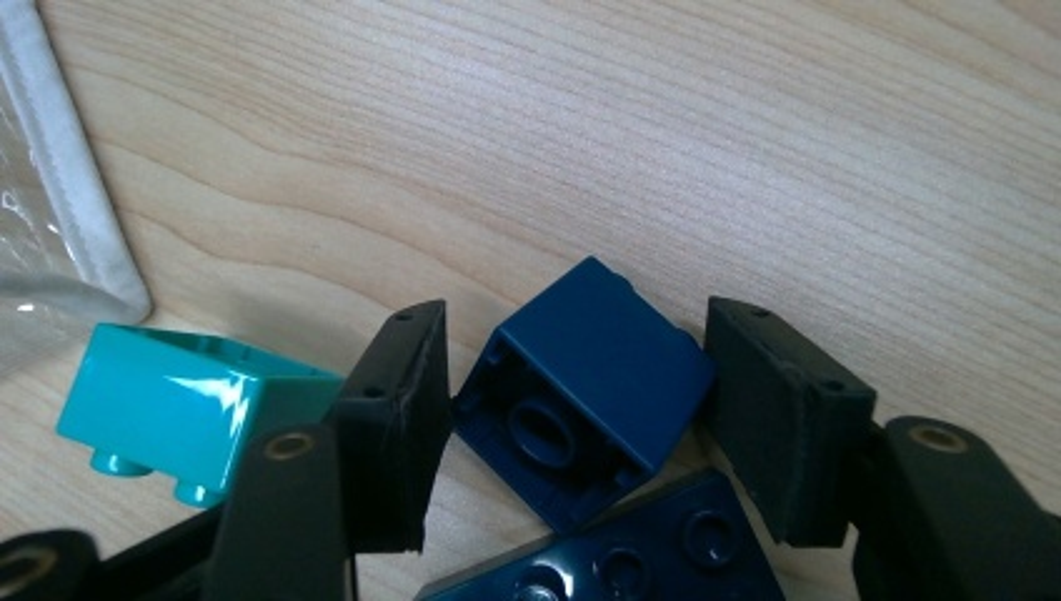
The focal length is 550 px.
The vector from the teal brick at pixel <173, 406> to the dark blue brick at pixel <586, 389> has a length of 64 mm.
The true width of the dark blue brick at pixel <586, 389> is 36 mm.
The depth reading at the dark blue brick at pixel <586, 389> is 77 mm.
